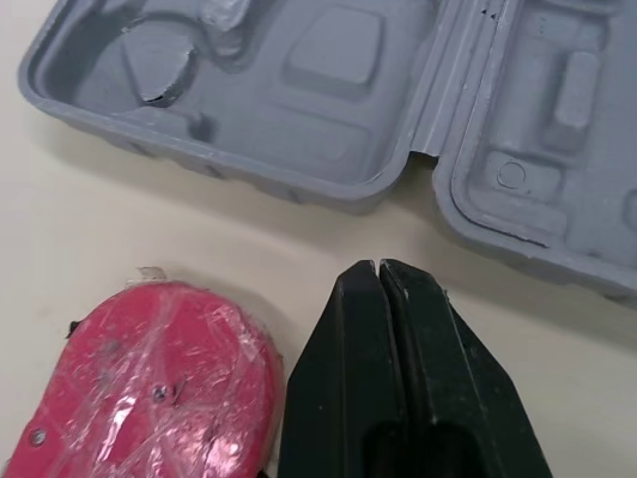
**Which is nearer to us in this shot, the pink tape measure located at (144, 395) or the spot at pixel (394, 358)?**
spot at pixel (394, 358)

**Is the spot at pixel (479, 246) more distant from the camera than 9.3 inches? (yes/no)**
No.

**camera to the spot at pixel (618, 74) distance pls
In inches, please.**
5.2

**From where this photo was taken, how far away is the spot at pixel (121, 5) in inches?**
6.4

